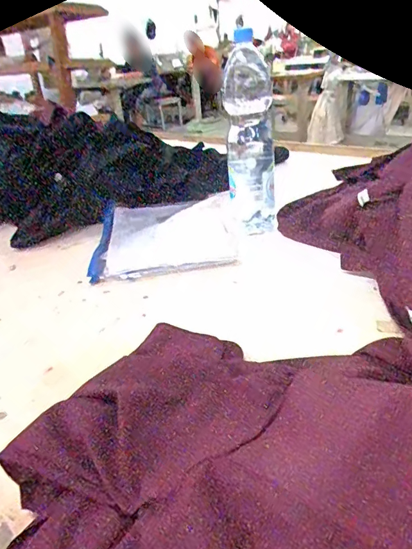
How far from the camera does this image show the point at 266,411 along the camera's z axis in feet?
1.267

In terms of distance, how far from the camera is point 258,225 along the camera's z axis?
83.7 centimetres

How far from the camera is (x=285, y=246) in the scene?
765 millimetres

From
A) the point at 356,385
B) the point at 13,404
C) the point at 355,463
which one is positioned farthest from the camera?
the point at 13,404

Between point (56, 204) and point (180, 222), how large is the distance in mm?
254

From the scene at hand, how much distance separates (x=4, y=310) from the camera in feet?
2.246

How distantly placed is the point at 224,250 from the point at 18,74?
7.221 ft

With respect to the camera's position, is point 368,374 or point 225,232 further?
point 225,232

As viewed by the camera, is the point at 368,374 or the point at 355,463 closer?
the point at 355,463

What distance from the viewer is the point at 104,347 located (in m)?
0.564

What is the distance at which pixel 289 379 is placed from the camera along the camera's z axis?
0.419 metres

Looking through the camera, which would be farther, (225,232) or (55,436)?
(225,232)

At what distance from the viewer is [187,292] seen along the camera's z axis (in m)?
0.661

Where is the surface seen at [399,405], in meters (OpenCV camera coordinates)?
(0.165, 0.112, 0.377)

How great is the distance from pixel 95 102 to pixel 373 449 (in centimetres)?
210.6

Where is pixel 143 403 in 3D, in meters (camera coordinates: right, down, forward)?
(-0.054, 0.111, 0.378)

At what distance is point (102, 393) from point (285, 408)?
161mm

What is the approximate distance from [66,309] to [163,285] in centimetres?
14.7

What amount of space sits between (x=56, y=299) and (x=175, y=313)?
19.6cm

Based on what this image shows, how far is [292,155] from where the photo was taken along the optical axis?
3.935 feet

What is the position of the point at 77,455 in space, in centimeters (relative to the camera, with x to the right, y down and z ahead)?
(-10.5, 14.7, 35.9)

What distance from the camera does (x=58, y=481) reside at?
350 mm

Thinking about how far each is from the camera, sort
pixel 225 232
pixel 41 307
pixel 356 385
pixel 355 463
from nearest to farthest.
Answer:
1. pixel 355 463
2. pixel 356 385
3. pixel 41 307
4. pixel 225 232
